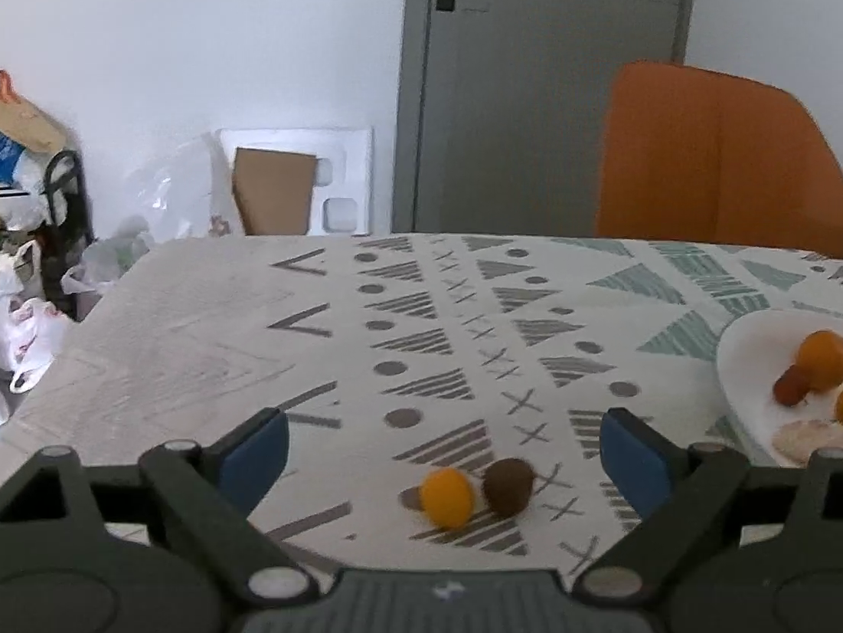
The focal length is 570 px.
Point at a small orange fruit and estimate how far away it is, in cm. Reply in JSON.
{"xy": [447, 496], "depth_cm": 22.9}
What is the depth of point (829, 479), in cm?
7.7
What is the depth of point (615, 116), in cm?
69.9
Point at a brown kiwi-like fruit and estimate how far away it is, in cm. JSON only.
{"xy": [508, 484], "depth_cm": 23.7}
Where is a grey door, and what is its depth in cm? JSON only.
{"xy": [553, 0], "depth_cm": 150.7}
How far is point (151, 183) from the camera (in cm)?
142.4
